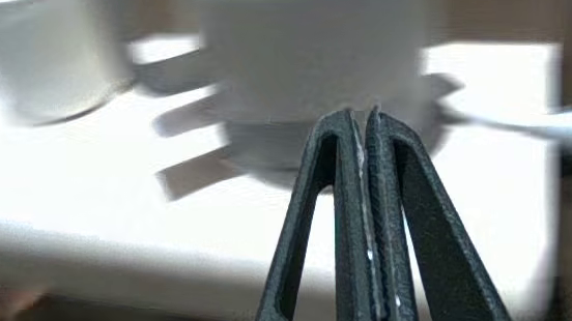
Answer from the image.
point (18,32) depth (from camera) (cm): 44.5
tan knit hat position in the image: Tan knit hat not found
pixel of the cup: (34,34)
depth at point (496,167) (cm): 36.7
